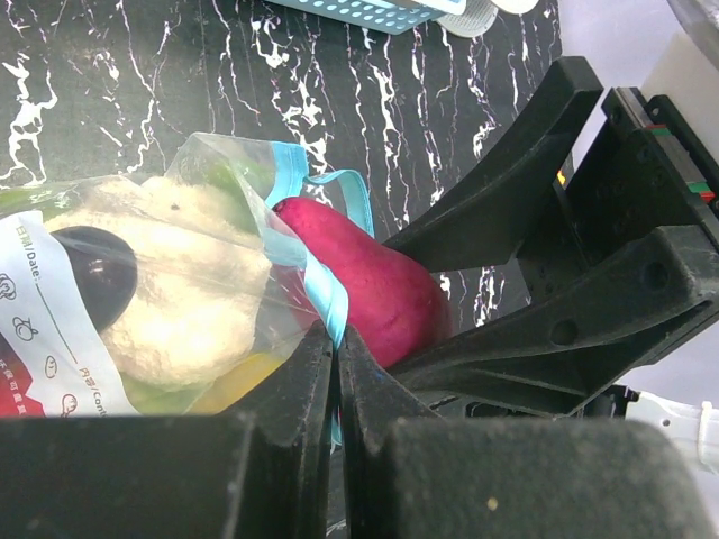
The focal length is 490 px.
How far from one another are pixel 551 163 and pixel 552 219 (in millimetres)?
27

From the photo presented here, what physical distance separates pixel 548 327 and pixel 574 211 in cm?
5.8

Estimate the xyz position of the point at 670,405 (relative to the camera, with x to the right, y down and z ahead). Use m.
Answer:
(0.298, 0.131, 0.472)

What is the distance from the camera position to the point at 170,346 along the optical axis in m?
0.155

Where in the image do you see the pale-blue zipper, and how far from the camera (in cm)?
(326, 294), 13.4 cm

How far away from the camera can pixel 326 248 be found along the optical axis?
0.170 meters

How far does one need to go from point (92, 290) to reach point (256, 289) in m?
0.055

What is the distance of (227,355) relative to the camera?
15.2 centimetres

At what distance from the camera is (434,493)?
0.031m

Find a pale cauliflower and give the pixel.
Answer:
[183,303]

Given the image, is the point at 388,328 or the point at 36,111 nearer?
the point at 388,328

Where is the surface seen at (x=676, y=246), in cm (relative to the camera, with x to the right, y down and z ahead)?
(8.1, -0.6, 12.6)

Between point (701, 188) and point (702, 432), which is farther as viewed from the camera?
point (702, 432)

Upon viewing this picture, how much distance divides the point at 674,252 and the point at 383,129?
39.4cm

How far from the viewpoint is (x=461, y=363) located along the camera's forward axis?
0.177 meters

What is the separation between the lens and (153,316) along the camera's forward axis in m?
0.157

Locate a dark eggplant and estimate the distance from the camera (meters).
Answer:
[93, 264], 0.157 meters

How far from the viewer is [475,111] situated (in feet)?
1.959

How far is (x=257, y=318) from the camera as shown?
5.93 inches

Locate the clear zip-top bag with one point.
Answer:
(99, 303)

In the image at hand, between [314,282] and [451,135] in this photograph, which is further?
[451,135]
